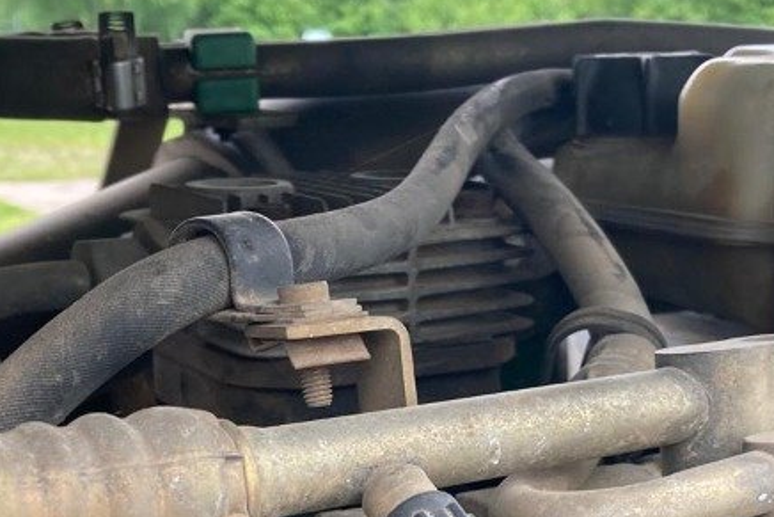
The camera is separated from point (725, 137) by 1317 millimeters.
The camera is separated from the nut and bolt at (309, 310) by 1091 millimeters.
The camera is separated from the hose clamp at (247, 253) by 1063 millimeters.
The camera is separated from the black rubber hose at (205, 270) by 1053 millimeters.
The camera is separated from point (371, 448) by 972 millimeters.
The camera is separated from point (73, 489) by 898 millimeters.
